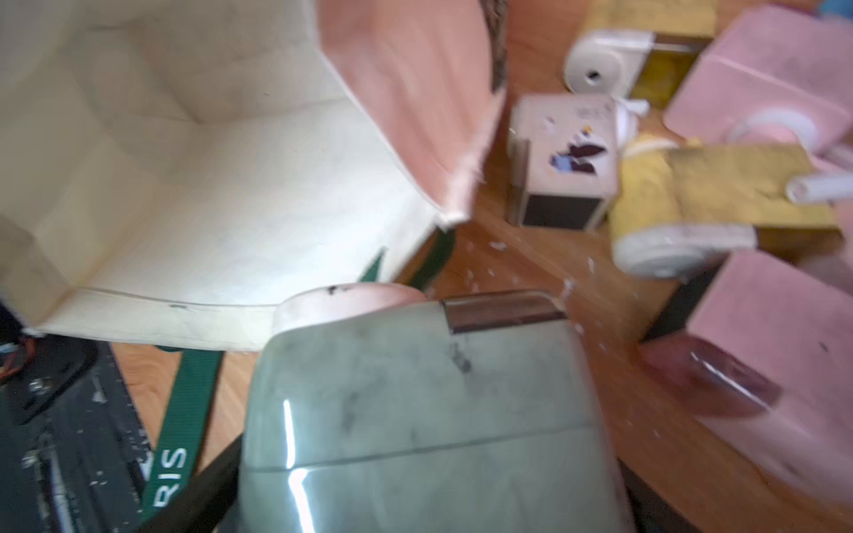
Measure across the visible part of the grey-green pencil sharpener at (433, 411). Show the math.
Actual size ≈ 7.6 cm
Edges: (247, 411), (599, 411)
Size in pixels = 599 - 247 = 352 px
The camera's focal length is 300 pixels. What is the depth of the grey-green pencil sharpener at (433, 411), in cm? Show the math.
Depth = focal length * actual size / size in pixels = 300 * 7.6 / 352 = 6.5 cm
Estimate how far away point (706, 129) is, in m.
0.208
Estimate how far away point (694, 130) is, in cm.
21.4
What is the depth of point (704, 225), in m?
0.152
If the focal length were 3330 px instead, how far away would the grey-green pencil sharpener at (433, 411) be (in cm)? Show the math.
Depth = focal length * actual size / size in pixels = 3330 * 7.6 / 352 = 71.9 cm
